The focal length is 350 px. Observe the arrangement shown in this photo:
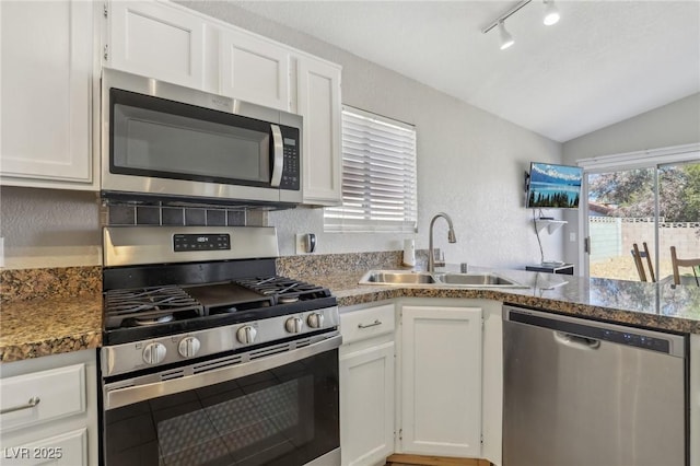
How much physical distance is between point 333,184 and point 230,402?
3.89 feet

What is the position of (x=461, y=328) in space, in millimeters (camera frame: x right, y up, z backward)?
(532, -459, -1662)

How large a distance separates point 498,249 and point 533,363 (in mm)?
2372

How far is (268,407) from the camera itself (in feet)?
3.99

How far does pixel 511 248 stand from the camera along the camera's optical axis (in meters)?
3.87

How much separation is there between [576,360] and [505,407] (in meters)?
0.42

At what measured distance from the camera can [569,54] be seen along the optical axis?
275 centimetres

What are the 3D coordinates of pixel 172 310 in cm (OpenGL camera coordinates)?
(-55, -24, -107)

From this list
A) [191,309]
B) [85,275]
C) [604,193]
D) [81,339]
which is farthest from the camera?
[604,193]

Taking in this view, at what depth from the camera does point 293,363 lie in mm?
1272

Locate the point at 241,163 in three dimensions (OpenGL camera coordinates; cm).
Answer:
(-47, 30, -151)

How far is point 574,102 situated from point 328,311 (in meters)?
3.71

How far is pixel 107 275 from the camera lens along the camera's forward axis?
4.69 ft

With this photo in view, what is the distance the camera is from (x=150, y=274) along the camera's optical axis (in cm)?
151

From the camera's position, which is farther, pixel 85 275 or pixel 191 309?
pixel 85 275

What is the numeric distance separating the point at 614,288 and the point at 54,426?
214cm

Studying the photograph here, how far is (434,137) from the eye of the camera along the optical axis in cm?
300

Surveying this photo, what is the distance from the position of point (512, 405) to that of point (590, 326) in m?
0.53

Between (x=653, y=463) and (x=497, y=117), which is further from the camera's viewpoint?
(x=497, y=117)

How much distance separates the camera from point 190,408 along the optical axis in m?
1.05

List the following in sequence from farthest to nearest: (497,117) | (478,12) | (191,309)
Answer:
(497,117), (478,12), (191,309)

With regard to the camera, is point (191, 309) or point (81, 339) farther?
point (191, 309)

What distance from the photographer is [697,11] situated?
243 centimetres
